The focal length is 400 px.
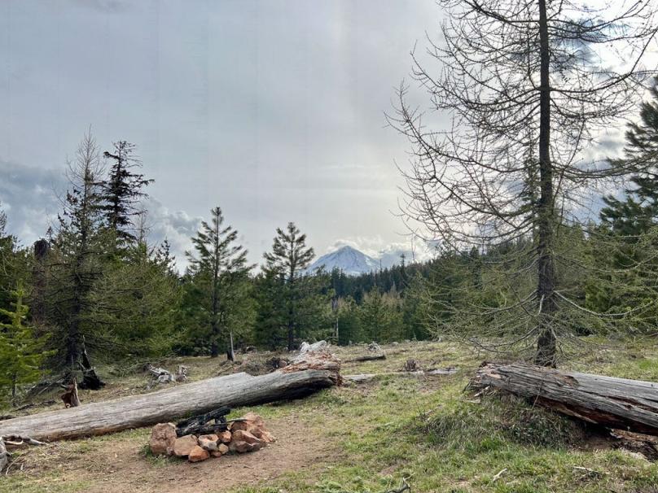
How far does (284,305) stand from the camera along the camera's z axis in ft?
103

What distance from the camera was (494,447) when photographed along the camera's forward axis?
565 cm

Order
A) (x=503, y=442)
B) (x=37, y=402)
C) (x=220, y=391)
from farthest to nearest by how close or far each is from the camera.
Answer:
(x=37, y=402), (x=220, y=391), (x=503, y=442)

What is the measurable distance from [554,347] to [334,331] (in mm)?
29609

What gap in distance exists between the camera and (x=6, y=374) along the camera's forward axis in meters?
14.2

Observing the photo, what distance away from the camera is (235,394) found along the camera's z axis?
10.5 meters

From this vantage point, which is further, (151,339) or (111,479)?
(151,339)

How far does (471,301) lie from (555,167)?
2.87m

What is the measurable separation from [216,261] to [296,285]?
6318 millimetres

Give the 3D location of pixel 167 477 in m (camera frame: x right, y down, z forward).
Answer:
(-2.55, 3.69, 6.44)

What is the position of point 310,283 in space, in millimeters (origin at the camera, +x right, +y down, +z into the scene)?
(-1391, 2987, 31739)

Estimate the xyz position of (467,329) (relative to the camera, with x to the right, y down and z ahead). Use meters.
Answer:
(2.50, 1.51, 7.01)

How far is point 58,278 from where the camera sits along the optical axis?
17838mm

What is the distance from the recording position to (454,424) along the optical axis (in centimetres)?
642

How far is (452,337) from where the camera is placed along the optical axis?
6.88 meters

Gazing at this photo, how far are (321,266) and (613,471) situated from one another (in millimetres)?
29398

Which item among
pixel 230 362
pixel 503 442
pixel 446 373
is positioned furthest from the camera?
pixel 230 362

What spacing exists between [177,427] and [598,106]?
9952 millimetres

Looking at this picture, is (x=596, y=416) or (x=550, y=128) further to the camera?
(x=550, y=128)

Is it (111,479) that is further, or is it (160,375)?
(160,375)

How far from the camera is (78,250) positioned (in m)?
18.1

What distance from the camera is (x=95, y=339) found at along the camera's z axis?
61.1 ft

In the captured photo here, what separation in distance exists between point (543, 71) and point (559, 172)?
2.12 metres
